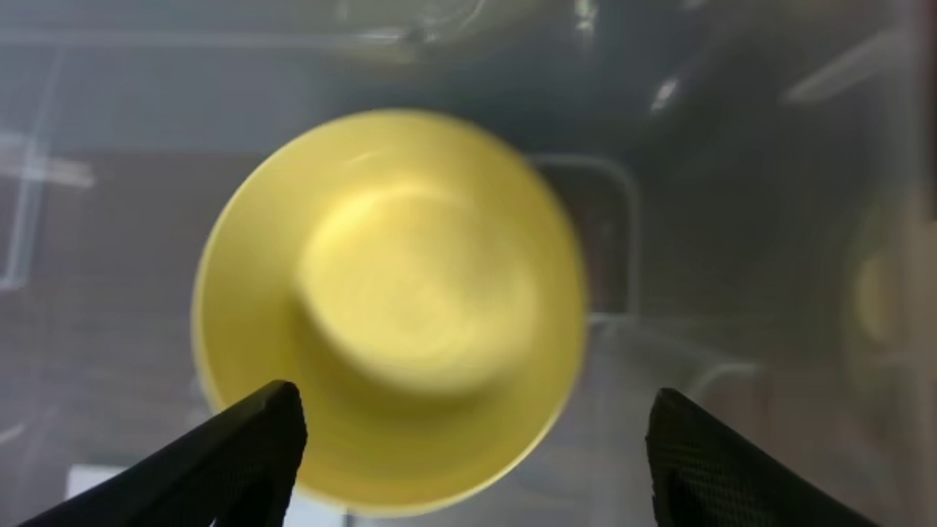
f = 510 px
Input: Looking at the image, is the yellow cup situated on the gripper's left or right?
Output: left
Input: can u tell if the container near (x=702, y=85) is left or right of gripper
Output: right
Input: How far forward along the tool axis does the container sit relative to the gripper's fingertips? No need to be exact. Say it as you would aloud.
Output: seventeen centimetres
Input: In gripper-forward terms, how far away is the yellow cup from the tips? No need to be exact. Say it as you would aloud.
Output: eleven centimetres
